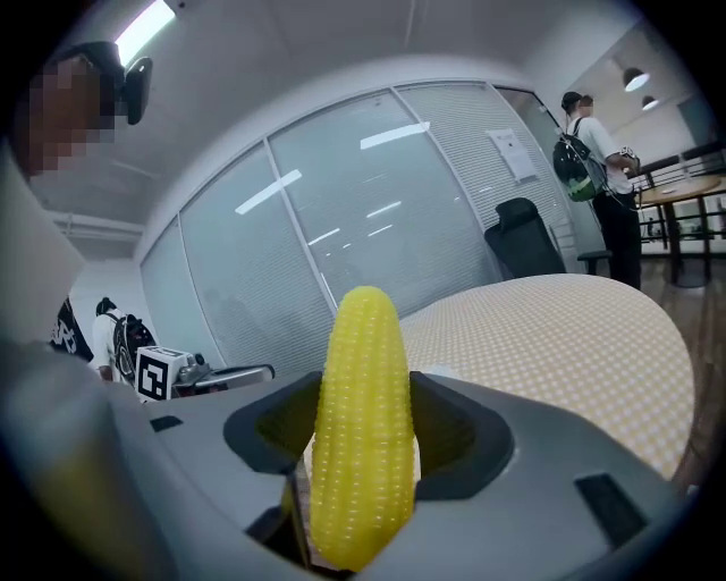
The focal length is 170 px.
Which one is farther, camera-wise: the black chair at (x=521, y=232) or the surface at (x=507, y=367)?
black chair at (x=521, y=232)
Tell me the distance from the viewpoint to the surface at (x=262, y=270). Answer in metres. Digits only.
1.041
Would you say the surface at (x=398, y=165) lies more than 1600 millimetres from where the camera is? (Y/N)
N
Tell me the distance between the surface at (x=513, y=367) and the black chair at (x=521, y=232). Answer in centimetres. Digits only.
97.7
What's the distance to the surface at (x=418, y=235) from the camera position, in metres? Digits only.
0.976
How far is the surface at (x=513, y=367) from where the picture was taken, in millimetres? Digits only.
258
